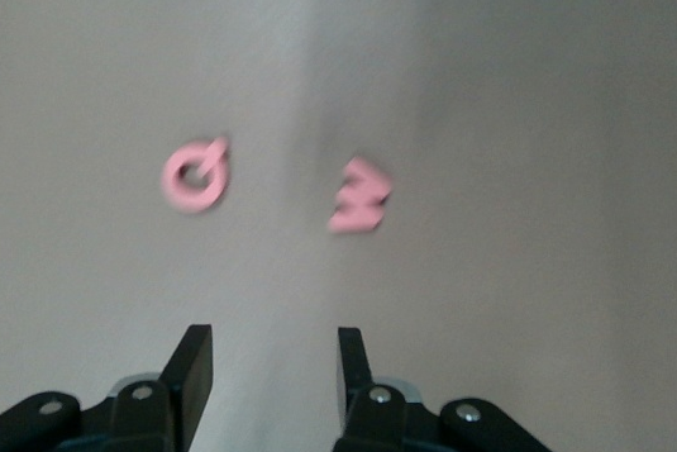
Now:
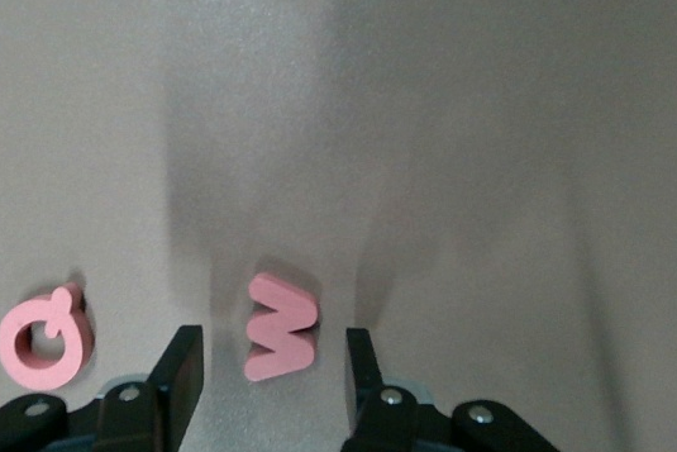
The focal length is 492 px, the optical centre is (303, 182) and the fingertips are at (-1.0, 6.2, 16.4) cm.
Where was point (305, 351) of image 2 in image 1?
[376, 215]
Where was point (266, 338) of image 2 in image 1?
[349, 203]
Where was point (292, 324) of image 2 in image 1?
[370, 195]
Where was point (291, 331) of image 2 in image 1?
[368, 200]
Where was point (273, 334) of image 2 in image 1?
[355, 201]
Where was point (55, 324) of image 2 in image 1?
[204, 168]
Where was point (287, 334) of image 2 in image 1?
[365, 203]
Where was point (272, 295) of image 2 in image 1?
[360, 173]
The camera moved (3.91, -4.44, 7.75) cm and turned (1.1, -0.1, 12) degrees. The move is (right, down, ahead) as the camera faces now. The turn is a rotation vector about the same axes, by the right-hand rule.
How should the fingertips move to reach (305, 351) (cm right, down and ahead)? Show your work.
Match in image 1: (376, 215)
Lens distortion: small
Without the rotation = (376, 215) rotated by (-1.1, 0.1, -12) degrees = (383, 208)
Parallax in y = 208 − 351 = -143 px
Pixels from centre = 208 − 182 = 26 px
Depth = (focal length × move down − pixels from centre × move ahead) ÷ parallax = (492 × (-4.44) − 26 × 7.75) ÷ (-143) = (-2184.48 − 201.5) ÷ (-143) = -2385.98 ÷ (-143) = 16.7 cm
Right of the camera = (x − centre x) × depth ÷ focal length = (305 − 303) × 16.7 ÷ 492 = 0.1 cm
Down from the camera = (y − centre y) × depth ÷ focal length = (351 − 182) × 16.7 ÷ 492 = 5.7 cm
Offset = (right, down, depth) − fingertips = (0.1, 5.7, 16.7) − (-1.0, 6.2, 16.4) = (1.1, -0.5, 0.3) cm
Between the fingers? yes
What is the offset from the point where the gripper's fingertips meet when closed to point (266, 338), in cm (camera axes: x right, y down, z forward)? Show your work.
Match in image 1: (349, 203)
Lens distortion: small
Without the rotation = (349, 203) rotated by (-1.1, 0.1, -12) degrees = (354, 202)
Parallax in y = 202 − 338 = -136 px
Pixels from centre = 202 − 182 = 20 px
Depth = (focal length × move down − pixels from centre × move ahead) ÷ parallax = (492 × (-4.44) − 20 × 7.75) ÷ (-136) = (-2184.48 − 155) ÷ (-136) = -2339.48 ÷ (-136) = 17.2 cm
Right of the camera = (x − centre x) × depth ÷ focal length = (266 − 303) × 17.2 ÷ 492 = -1.3 cm
Down from the camera = (y − centre y) × depth ÷ focal length = (338 − 182) × 17.2 ÷ 492 = 5.5 cm
Offset = (right, down, depth) − fingertips = (-1.3, 5.5, 17.2) − (-1.0, 6.2, 16.4) = (-0.3, -0.7, 0.8) cm
Between the fingers? maybe
